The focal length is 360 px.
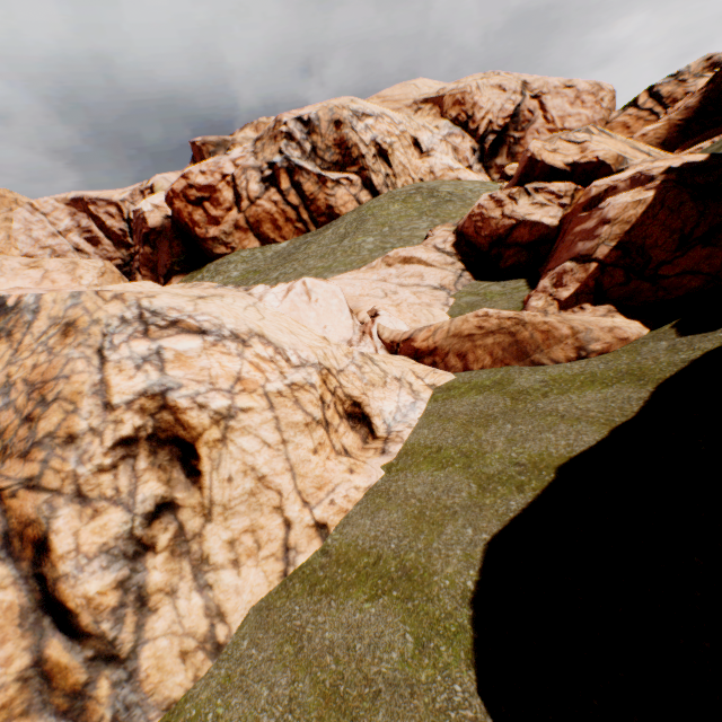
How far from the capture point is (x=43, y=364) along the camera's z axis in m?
6.69

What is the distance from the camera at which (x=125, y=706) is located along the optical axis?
5438 mm

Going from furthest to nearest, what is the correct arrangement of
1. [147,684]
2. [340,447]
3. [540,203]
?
[540,203] > [340,447] > [147,684]

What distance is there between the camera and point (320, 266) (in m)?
28.1

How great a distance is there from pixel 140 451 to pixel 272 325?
421cm

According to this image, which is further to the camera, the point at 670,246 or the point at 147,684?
the point at 670,246

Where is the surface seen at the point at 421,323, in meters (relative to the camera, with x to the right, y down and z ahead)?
(2.69, -1.68, 16.08)

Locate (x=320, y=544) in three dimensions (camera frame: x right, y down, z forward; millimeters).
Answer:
(-823, 3769, 7422)

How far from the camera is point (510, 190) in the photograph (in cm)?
2023

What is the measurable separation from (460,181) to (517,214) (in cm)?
3430

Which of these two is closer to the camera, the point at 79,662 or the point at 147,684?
the point at 79,662

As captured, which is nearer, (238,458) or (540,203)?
(238,458)

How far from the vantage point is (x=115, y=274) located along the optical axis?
3756cm

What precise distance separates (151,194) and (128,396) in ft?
214

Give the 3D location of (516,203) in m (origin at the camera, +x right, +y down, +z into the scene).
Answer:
(8.49, -8.61, 19.75)

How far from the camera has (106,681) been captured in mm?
5441

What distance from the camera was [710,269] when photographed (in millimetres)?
10125

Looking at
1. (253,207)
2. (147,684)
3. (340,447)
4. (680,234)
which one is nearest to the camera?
(147,684)

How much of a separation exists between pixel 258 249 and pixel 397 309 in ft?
106

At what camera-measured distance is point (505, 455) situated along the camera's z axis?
7.80 metres

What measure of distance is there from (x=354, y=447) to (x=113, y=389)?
5.58m

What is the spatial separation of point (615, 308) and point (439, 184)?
38752mm

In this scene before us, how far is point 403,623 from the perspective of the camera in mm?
5379
